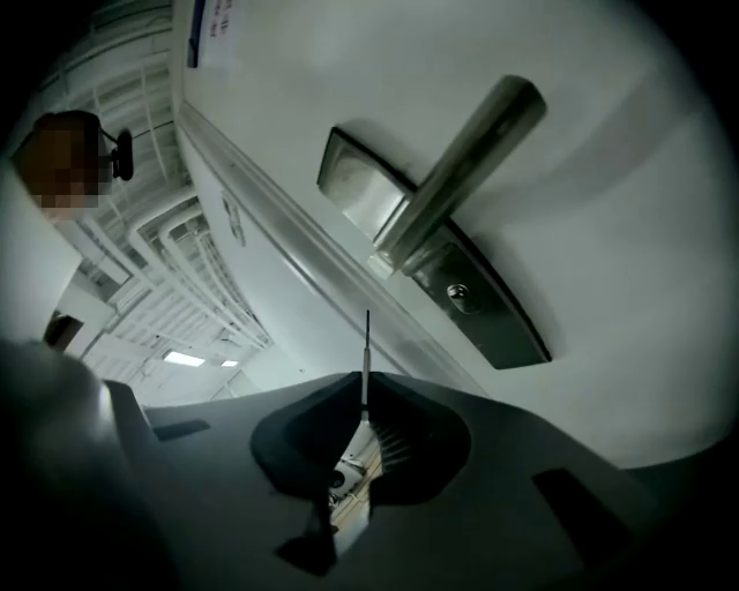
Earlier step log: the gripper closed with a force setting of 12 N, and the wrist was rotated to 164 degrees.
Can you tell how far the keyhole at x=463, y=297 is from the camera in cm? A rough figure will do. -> 16 centimetres
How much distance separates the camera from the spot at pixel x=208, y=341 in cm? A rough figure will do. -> 240 centimetres
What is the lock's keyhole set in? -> The handle's metal backplate
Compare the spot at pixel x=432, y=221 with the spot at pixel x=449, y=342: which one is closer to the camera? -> The spot at pixel x=432, y=221
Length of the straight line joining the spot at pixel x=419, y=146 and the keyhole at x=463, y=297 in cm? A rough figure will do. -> 14 centimetres
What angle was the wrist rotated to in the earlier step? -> The wrist was rotated to 164 degrees.
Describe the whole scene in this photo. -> A dark gripper points toward a pale door fitted with a metal lever handle on a backplate. At the left, a person with a pixelated face is partly in view. Behind them is a white ceiling with pipes and bright lights.
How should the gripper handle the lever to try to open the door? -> Hold or hook the lever near its free end and turn it gently before pulling or pushing the door.
